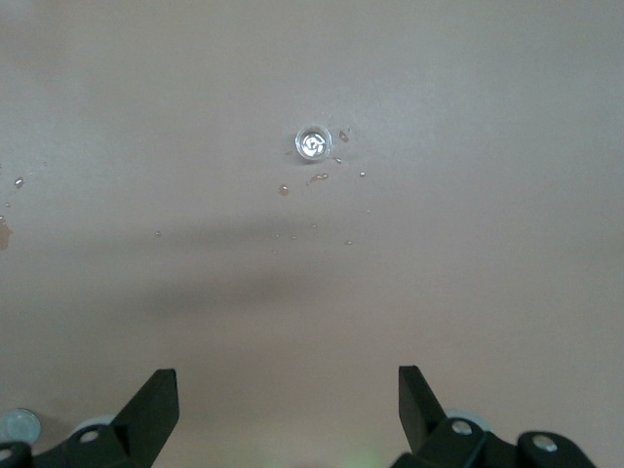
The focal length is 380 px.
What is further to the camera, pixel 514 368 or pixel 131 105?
pixel 514 368

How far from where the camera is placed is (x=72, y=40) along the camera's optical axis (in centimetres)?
56.5

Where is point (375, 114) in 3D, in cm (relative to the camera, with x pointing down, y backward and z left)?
(-18.8, -58.3, -9.5)

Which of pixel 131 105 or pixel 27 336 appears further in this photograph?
pixel 27 336

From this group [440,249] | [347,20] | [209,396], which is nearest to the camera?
[347,20]

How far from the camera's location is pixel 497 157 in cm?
59.3

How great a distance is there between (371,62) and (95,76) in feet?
1.395

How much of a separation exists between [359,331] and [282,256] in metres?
0.185

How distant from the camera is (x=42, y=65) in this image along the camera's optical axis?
572 mm

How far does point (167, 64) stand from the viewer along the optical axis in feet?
1.874

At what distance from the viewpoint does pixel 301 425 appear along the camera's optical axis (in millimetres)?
677

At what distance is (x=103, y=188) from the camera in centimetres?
60.5

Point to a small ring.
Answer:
[314,142]

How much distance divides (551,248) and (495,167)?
0.167 metres

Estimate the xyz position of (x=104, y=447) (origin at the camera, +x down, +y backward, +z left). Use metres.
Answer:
(0.059, -0.104, 0.058)

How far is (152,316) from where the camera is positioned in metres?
0.642

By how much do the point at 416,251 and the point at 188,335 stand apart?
1.355 ft

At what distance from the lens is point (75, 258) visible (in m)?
0.625
